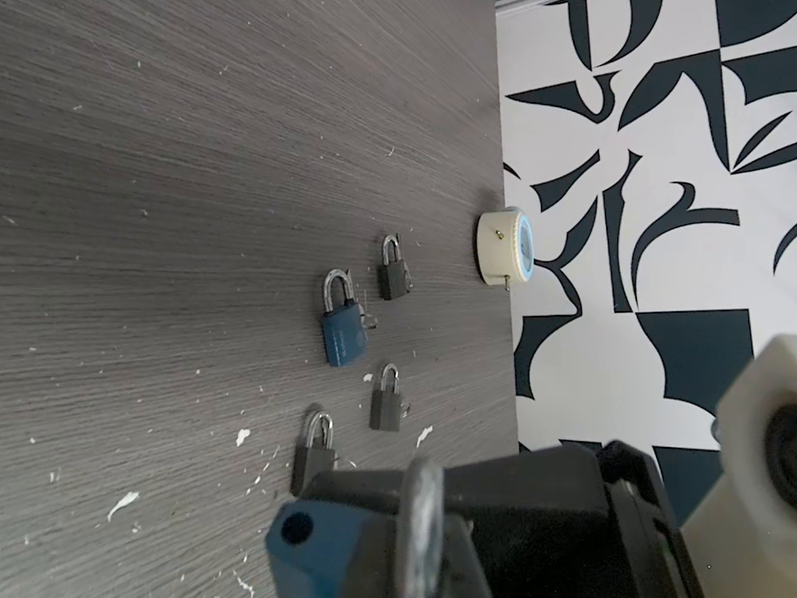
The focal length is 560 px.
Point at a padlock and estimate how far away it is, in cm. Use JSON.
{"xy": [345, 316], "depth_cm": 40.3}
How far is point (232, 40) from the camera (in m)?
0.344
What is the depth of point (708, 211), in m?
0.738
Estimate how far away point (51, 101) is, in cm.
24.2
